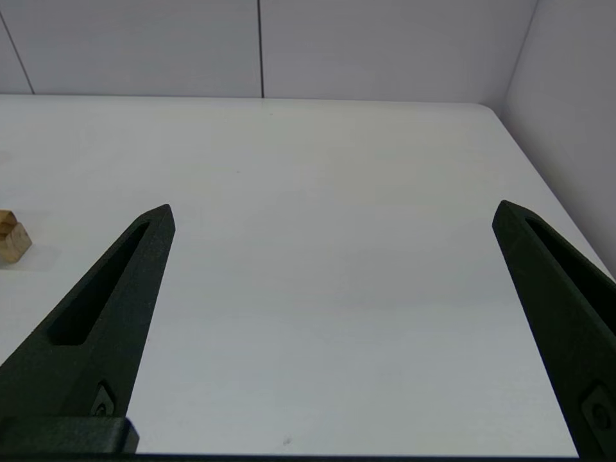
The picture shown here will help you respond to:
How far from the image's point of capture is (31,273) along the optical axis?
38.5cm

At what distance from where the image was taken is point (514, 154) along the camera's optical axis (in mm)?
557

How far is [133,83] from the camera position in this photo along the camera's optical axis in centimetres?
65.5

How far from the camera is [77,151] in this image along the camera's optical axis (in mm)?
556

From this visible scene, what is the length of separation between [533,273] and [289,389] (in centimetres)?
23.3

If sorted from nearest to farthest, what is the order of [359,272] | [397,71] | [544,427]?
[544,427] → [359,272] → [397,71]

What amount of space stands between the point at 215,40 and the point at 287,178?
0.865ft

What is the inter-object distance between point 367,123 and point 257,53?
0.643 feet

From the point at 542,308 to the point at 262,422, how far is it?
0.230 meters

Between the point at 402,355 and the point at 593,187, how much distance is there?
31.3 centimetres

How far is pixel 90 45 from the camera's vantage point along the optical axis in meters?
0.618

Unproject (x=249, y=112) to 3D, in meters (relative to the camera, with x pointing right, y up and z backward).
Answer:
(-0.092, 0.185, -0.644)

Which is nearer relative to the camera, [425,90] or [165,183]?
[165,183]

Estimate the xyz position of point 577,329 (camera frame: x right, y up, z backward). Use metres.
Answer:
(0.054, -0.020, -0.085)

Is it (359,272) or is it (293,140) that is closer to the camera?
(359,272)

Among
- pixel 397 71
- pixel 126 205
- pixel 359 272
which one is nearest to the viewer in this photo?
pixel 359 272

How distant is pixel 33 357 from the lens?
0.071 metres

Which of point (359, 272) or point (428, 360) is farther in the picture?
point (359, 272)

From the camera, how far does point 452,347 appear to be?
1.074 ft

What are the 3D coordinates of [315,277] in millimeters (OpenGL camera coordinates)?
(6, -43, -383)

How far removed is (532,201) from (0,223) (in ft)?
1.811

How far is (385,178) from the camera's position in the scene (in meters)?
0.509

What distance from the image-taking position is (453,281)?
382 mm
